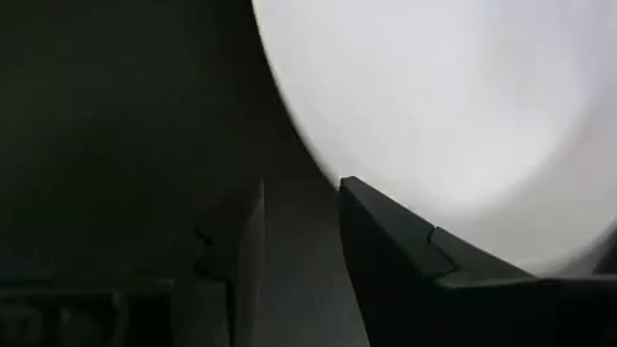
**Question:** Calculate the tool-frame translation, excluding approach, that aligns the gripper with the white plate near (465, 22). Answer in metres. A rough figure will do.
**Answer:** Right by 0.09 m / up by 0.04 m.

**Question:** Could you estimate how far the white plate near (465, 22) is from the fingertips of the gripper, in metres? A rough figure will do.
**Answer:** Approx. 0.15 m.

